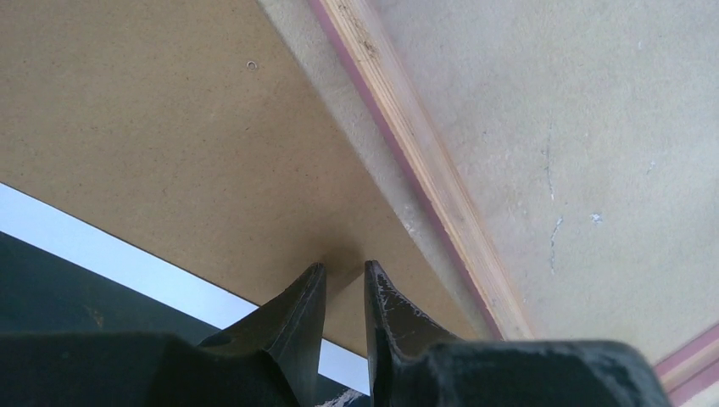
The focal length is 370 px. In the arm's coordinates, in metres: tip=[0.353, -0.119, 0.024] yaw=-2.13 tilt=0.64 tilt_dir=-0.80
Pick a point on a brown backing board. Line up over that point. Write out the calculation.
Brown backing board: at (183, 147)
Where the gripper would land: (343, 260)
Offset right in the picture: about -0.059 m
Offset up in the picture: about 0.049 m
Picture right, in the arm's axes = (cos(yaw), sin(yaw)) = (cos(-2.13), sin(-2.13)) = (-0.531, -0.848)
Picture up, in the arm's axes = (-sin(yaw), cos(yaw)) = (0.848, -0.531)
Move = offset right * picture right + offset up * picture up = -0.059 * (-0.531, -0.848) + 0.049 * (0.848, -0.531) = (0.073, 0.024) m
New position = tip + move = (0.353, -0.119) + (0.073, 0.024) = (0.426, -0.095) m
Length of the move = sqrt(0.073^2 + 0.024^2) = 0.077 m
Lined up before moving (within 0.02 m)? 0.077 >= 0.02, so no
